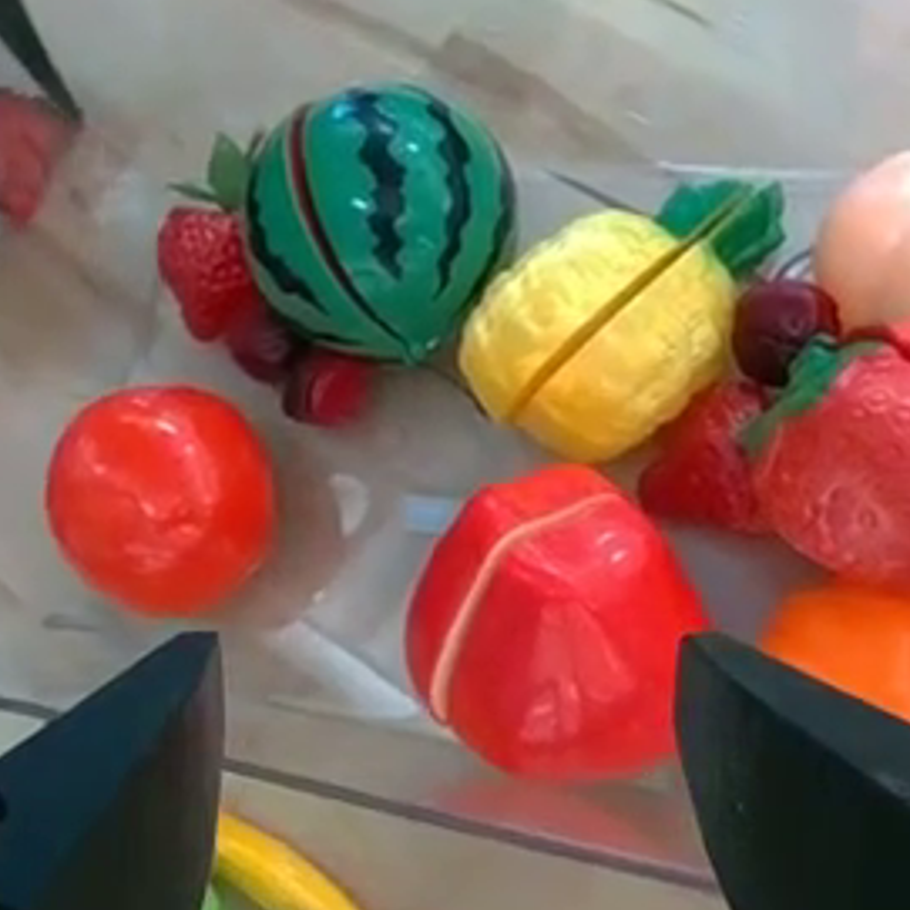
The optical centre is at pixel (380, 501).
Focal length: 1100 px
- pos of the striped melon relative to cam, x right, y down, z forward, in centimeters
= (0.1, -5.8, 23.7)
